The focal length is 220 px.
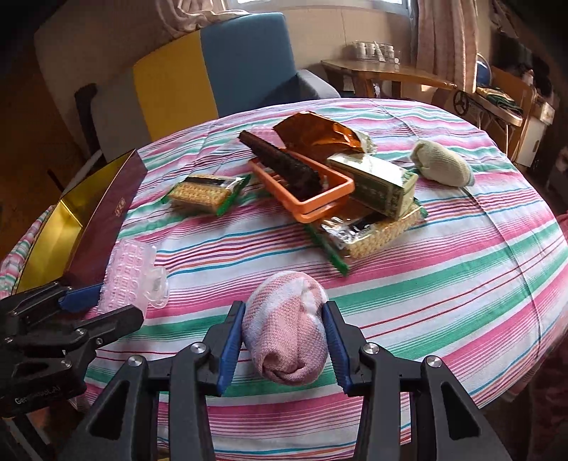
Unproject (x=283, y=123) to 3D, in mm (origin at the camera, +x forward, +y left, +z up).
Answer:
(224, 0, 146)

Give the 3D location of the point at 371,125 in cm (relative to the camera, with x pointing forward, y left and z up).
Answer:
(29.8, -14.6, 20.6)

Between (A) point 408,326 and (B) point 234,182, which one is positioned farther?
(B) point 234,182

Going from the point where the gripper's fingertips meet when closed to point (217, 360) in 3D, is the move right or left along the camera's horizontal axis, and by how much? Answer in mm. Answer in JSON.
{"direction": "left", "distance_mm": 26}

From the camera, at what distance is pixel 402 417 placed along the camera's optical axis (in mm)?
89

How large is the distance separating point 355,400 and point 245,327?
0.080 metres

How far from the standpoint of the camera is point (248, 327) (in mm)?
103

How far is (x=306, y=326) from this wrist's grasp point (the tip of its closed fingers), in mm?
31

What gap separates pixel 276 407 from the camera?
0.106m

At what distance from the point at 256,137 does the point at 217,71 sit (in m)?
0.817

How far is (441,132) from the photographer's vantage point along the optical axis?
0.881 ft

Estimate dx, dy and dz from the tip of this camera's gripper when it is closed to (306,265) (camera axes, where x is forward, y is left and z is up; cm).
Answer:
(3.3, -1.6, 2.4)

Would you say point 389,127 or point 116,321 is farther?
point 389,127

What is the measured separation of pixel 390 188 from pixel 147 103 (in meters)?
1.148

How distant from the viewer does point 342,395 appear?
4.11 inches

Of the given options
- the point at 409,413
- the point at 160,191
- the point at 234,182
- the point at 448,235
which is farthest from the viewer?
the point at 160,191

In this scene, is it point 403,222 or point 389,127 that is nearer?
point 403,222

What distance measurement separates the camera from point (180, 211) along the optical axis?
23.9 centimetres

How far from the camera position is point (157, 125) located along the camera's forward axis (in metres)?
0.815

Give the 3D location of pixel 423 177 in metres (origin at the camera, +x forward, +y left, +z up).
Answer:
(0.209, -0.165, 0.085)

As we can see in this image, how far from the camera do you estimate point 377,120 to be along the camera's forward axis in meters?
0.306

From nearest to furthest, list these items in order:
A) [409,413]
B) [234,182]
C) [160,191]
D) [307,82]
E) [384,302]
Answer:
[409,413]
[384,302]
[234,182]
[160,191]
[307,82]

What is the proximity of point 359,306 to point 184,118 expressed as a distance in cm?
107.0

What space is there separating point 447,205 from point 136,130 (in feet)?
4.113

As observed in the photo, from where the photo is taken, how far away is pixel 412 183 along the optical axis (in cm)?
13.6

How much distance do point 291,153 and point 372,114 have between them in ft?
0.765

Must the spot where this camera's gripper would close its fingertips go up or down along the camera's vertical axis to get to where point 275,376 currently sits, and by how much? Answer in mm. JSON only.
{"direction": "down", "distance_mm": 23}
